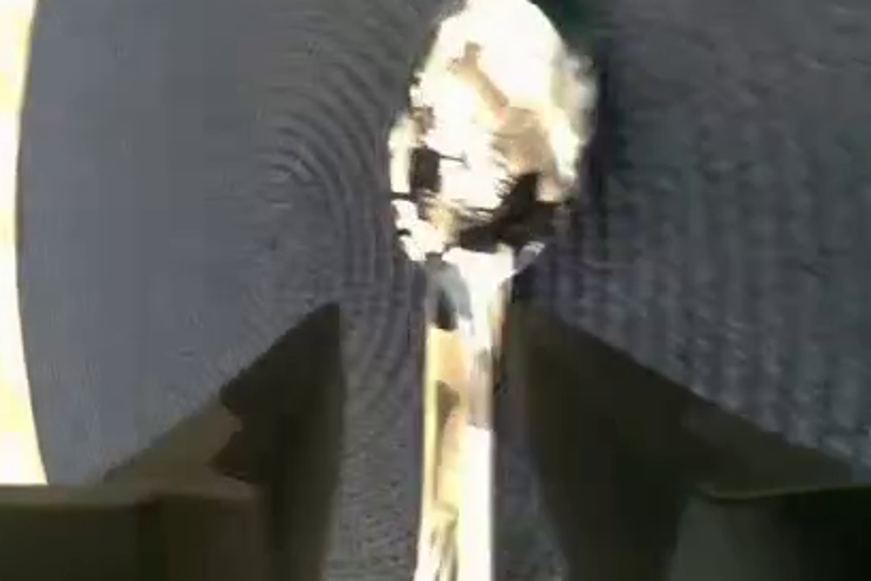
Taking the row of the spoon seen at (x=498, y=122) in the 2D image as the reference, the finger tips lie below it.
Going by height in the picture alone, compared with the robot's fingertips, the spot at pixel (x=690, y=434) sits lower.
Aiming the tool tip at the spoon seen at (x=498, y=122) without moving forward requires 1.2 cm to the right and 2.8 cm up.
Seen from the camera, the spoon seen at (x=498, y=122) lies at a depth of 12.4 cm.
